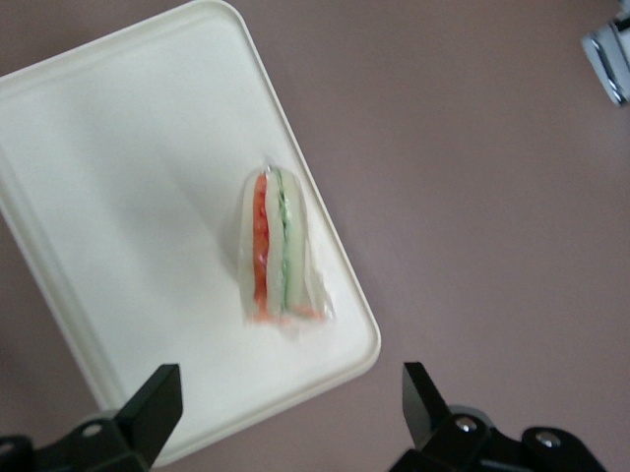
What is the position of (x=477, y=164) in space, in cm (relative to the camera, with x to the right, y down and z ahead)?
(16.0, -7.3, 38.2)

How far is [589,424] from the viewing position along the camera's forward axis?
0.405 meters

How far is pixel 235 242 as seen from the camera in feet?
1.195

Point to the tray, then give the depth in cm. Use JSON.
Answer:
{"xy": [128, 167], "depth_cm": 35.4}

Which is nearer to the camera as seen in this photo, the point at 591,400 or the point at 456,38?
the point at 456,38

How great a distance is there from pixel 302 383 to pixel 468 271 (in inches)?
7.93

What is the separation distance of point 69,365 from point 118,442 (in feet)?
1.102

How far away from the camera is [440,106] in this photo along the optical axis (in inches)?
14.83

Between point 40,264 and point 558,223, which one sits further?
point 558,223

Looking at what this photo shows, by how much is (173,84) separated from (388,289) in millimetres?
286

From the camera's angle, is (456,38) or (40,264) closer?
(40,264)

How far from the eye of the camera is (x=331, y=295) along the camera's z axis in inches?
14.67

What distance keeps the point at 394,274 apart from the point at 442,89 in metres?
0.191

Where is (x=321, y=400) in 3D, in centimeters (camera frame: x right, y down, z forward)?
(0.2, 16.5, 38.0)

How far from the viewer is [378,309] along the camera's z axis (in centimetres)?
38.1

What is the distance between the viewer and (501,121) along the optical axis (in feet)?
1.254

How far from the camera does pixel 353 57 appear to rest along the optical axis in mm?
368

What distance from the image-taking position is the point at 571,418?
0.403 meters
